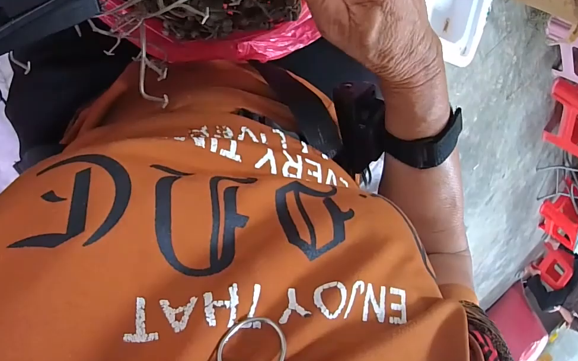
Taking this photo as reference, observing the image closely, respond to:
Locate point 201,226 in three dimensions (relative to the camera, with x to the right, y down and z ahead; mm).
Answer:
(-37, 20, 154)

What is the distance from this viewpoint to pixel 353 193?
0.21 m

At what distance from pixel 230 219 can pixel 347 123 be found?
150 mm

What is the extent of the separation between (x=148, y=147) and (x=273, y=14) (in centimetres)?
14.3

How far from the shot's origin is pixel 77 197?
128 millimetres

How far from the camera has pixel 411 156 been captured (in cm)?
25.6

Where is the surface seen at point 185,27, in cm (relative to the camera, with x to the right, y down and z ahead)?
(-7.5, -11.6, 25.0)

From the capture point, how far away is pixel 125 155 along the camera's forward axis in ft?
0.51

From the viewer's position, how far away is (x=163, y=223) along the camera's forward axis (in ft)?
0.47

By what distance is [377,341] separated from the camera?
0.479ft

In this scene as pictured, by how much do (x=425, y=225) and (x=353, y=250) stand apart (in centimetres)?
12.2

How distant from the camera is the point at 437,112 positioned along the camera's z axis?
230 millimetres

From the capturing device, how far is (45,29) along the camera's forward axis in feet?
0.43

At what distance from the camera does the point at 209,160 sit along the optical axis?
186mm

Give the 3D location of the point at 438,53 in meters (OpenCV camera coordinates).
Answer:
(0.102, -0.079, 0.215)

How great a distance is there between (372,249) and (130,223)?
0.12 m

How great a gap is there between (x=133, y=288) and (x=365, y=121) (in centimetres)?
19.8
